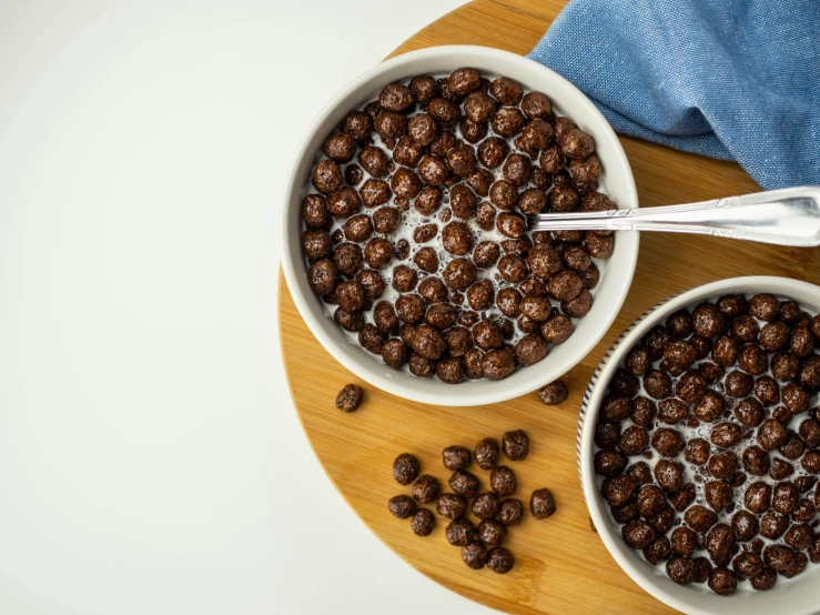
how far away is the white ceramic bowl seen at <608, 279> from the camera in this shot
Around 17.3 inches.
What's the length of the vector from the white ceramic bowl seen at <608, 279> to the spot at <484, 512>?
It's about 4.7 inches.
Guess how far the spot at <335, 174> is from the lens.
The spot at <335, 174> sits about 17.6 inches away.
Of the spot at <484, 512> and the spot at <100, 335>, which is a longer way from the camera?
I think the spot at <100, 335>.
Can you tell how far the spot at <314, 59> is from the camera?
The spot at <314, 59> sits about 22.0 inches away.
